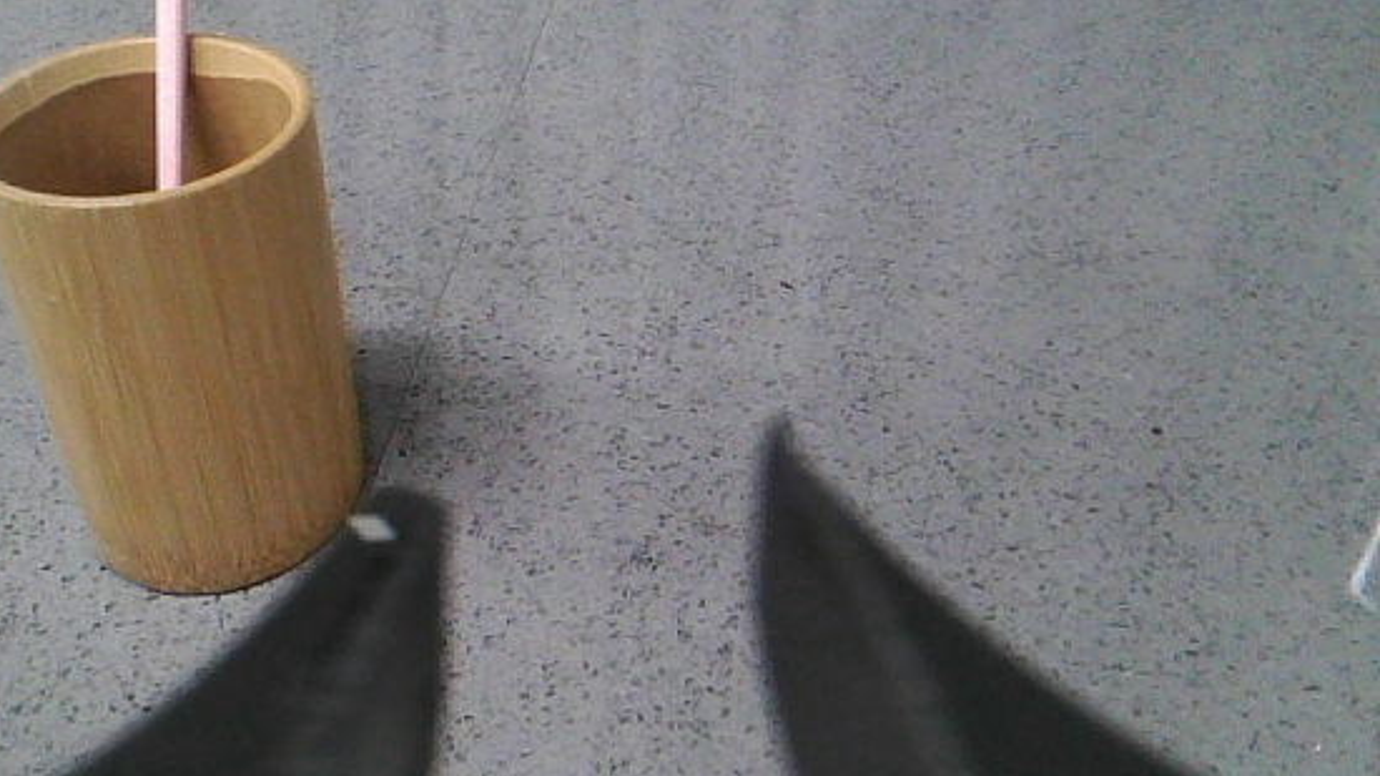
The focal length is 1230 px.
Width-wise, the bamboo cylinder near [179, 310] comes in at 76 millimeters.
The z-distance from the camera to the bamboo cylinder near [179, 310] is 284 millimeters.
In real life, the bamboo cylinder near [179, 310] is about 148 millimeters long.
